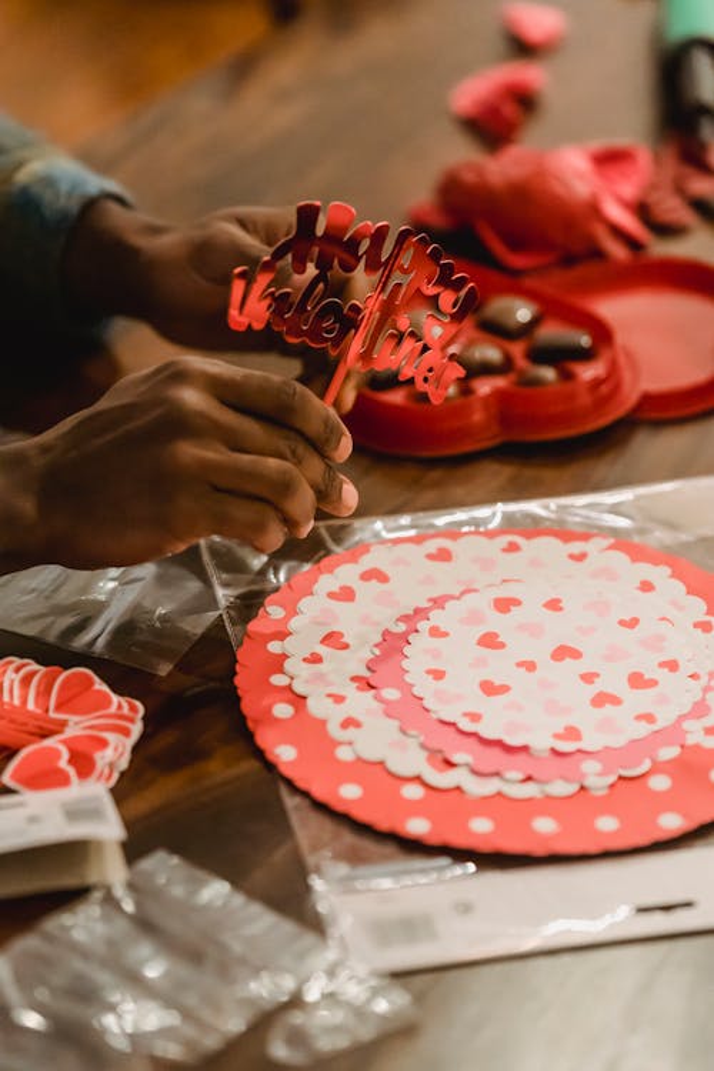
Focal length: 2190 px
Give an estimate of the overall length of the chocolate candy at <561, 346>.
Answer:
At full length, the chocolate candy at <561, 346> measures close to 0.04 m.
